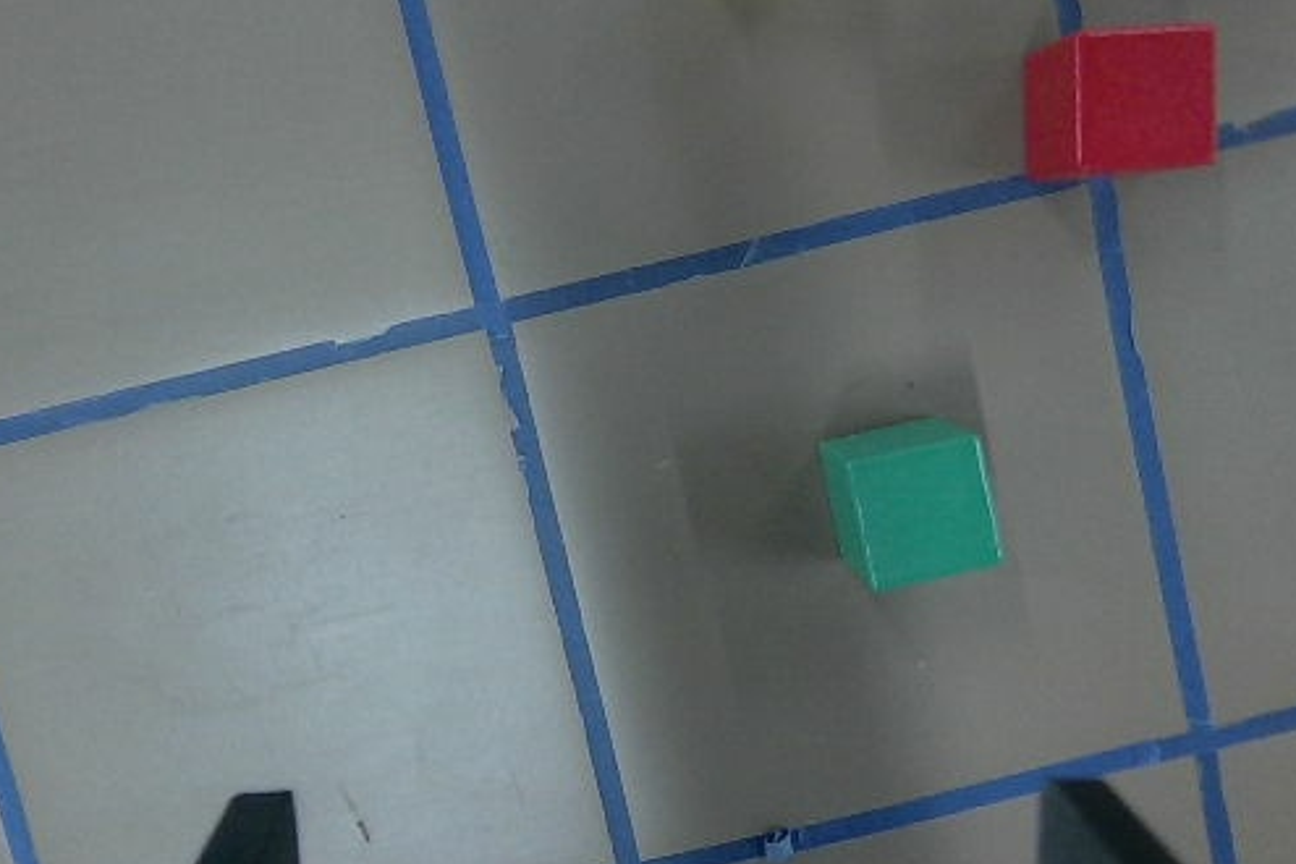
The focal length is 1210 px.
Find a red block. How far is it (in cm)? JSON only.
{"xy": [1119, 103], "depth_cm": 42.2}
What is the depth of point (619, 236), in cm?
47.4
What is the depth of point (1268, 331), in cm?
48.0
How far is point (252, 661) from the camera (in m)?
0.492
